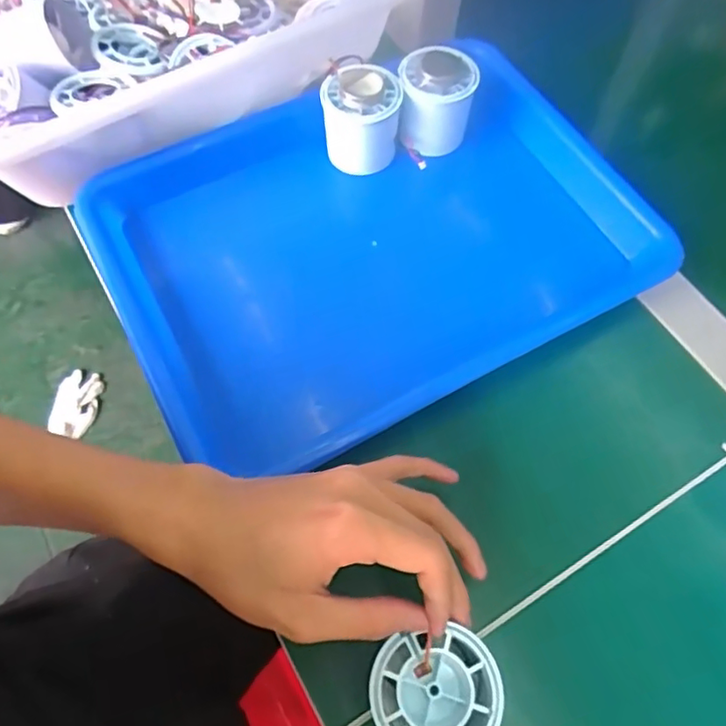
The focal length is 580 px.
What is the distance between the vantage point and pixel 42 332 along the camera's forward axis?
1201 mm

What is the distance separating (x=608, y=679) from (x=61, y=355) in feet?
3.73

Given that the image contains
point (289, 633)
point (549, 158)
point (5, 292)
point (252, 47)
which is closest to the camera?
point (289, 633)

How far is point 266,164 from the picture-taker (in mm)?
434

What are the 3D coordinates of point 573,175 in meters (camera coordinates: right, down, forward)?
(0.147, -0.130, 0.405)

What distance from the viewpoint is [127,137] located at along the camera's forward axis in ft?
1.22

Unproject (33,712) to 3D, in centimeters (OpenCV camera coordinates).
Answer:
(-19.3, 20.5, 34.1)

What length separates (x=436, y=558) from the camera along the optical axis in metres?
0.24

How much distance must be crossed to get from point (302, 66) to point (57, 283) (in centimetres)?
101.0

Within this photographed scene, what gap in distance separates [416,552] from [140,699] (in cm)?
24.2

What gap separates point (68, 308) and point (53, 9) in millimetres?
922

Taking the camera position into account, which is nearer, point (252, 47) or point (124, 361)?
point (252, 47)

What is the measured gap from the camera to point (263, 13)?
1.497 ft

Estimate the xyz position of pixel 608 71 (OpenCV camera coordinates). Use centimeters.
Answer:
(29.4, -35.0, 69.8)

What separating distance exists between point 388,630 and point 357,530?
0.174ft

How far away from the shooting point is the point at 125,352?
3.826 feet

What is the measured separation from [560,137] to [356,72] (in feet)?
0.49

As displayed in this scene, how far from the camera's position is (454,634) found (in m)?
0.26

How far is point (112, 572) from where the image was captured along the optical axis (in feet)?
1.31

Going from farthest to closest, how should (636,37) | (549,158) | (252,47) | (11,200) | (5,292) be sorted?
(5,292) → (11,200) → (636,37) → (549,158) → (252,47)

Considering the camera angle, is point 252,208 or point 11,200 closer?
point 252,208

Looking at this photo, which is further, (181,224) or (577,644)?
(181,224)

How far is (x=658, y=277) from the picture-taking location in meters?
0.36
